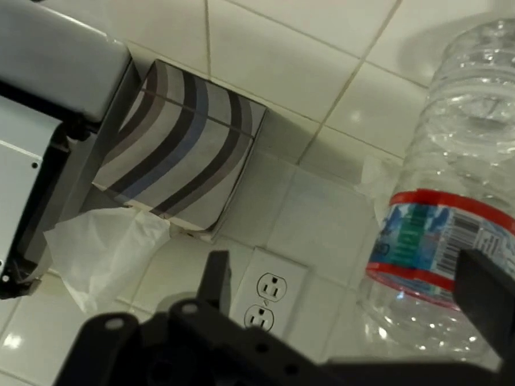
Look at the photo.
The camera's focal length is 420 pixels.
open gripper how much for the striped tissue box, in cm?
About 11.7 cm
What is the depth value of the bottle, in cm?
About 17.9 cm
